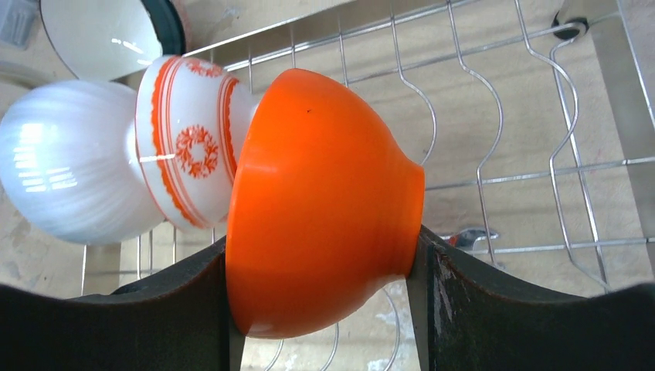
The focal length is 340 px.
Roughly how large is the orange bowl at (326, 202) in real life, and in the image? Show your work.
Real size ≈ 8.4 cm
Opposite edges: (301, 334), (349, 90)
Apparent size = √((349 − 301)² + (334 − 90)²) = 249 px
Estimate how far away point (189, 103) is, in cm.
17.4
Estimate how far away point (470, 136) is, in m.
0.25
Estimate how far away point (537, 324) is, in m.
0.05
